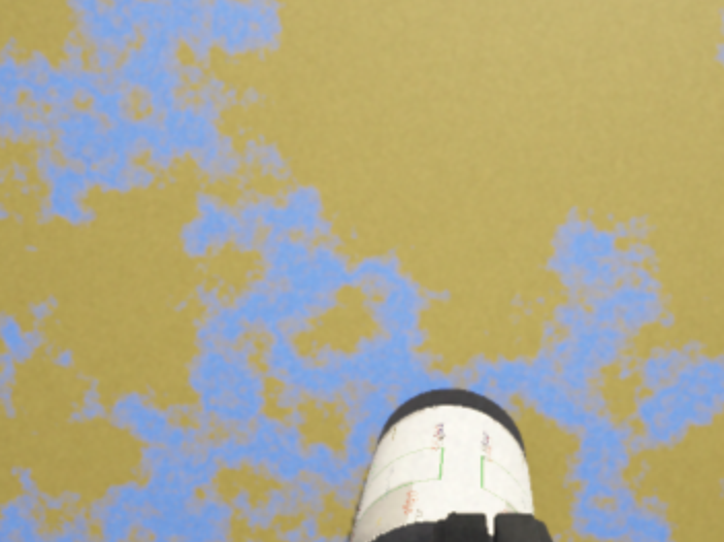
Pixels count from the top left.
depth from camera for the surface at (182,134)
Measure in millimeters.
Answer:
approx. 254 millimeters
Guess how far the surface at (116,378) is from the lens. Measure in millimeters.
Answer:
approx. 277 millimeters
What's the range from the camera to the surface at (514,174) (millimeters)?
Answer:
approx. 243 millimeters
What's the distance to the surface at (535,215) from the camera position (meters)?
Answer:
approx. 0.245 meters
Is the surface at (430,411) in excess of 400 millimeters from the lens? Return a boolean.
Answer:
false
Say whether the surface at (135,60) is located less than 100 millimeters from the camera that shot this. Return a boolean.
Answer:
false
